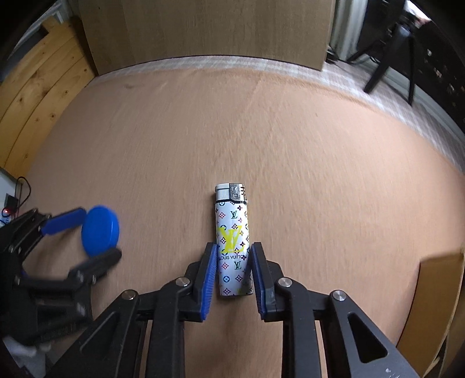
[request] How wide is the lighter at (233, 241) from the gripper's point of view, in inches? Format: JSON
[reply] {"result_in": 0.9}
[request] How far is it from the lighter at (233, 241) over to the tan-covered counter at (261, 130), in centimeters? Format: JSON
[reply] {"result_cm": 10.8}
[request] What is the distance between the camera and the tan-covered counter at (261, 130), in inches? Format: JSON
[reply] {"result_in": 6.4}
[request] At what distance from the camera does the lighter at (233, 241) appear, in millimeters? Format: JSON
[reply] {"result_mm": 119}
